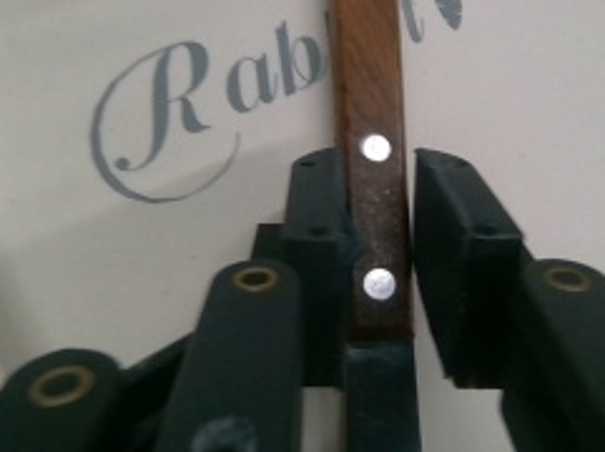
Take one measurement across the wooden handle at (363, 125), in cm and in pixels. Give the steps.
True span: about 1.2 cm
Endpoints: (338, 127), (403, 124)
Span in the image = sqrt((403 - 338)^2 + (127 - 124)^2) = 65 px
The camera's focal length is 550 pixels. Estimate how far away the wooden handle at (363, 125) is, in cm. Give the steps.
Distance = focal length * true span / span in the image = 550 * 1.2 / 65 = 10.2 cm
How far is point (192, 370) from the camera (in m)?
0.06
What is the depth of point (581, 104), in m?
0.14
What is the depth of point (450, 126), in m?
0.13
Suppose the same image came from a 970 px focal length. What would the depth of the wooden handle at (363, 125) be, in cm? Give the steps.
Distance = focal length * true span / span in the image = 970 * 1.2 / 65 = 17.9 cm
